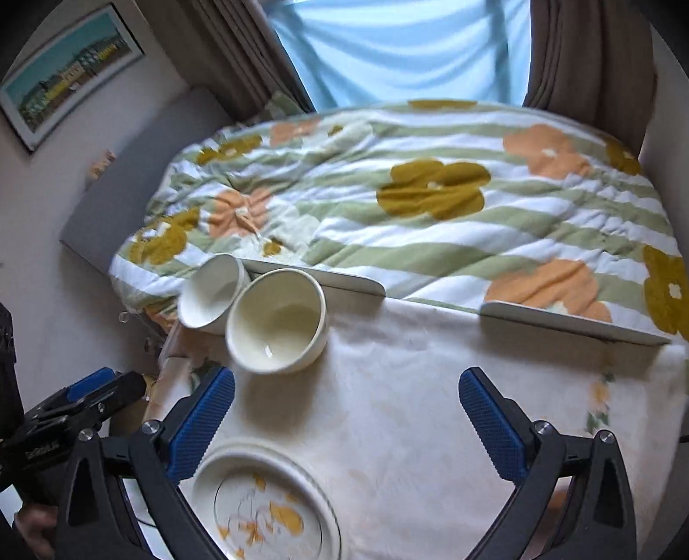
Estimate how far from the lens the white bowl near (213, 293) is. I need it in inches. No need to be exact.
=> 14 inches
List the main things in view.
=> Bowls, plate, table, bed, quilt, curtains, framed picture, gripper
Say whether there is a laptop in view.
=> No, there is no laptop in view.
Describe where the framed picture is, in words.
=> The framed picture is hanging on the wall next to the curtain.
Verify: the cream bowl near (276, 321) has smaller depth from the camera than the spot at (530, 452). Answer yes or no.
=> No
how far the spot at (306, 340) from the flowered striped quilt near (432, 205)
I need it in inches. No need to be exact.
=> 17 inches
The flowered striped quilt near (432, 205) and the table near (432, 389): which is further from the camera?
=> The flowered striped quilt
